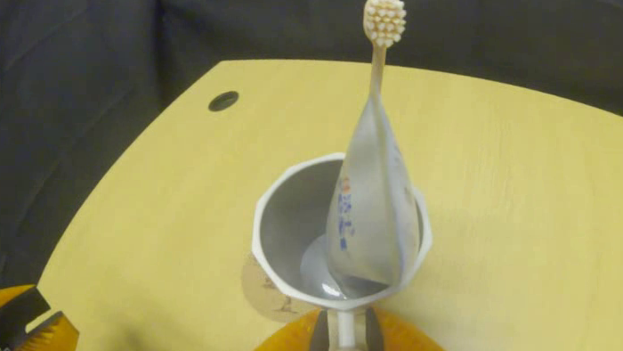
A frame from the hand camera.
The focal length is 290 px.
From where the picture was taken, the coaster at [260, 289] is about 0.23 m away.
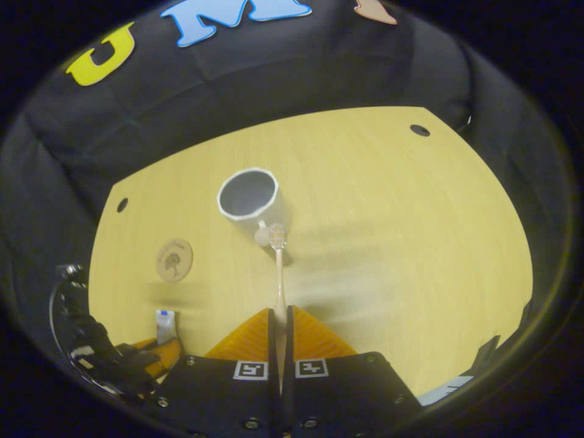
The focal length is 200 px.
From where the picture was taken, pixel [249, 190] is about 0.28 m away.
